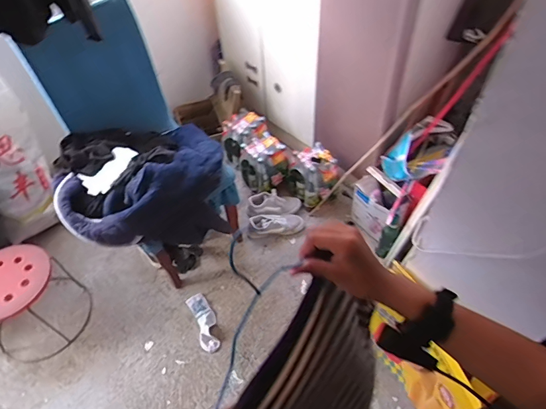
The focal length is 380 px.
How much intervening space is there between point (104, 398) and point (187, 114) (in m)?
1.495

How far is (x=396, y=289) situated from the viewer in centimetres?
45.5

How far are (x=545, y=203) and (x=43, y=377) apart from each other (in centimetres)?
171.6

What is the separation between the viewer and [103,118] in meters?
1.501

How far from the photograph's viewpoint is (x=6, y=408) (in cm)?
139.4

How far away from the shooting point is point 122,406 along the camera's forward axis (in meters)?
1.378

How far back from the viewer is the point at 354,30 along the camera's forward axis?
4.722 feet

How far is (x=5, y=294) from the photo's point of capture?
1.353 m

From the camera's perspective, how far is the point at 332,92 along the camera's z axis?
5.683 feet

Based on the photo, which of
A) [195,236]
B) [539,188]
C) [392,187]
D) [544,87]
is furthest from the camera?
[392,187]

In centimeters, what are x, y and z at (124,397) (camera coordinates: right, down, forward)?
(-53.9, 70.0, 139.4)

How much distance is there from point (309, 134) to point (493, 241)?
122.5cm

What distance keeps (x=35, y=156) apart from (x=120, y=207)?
77.6 cm

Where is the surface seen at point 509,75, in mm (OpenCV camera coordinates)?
(393, -214, 639)

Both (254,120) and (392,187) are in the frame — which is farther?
(254,120)

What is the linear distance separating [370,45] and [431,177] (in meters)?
0.543

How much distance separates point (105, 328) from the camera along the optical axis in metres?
1.569

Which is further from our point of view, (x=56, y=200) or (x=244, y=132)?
(x=244, y=132)

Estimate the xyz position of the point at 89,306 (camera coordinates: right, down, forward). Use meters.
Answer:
(-0.779, 0.433, 1.636)

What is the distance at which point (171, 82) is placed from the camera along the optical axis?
2.320 meters

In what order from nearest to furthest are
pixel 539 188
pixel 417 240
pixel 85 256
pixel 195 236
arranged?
pixel 539 188, pixel 417 240, pixel 195 236, pixel 85 256

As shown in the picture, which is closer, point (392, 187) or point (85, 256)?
point (392, 187)

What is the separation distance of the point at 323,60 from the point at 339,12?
0.235 meters
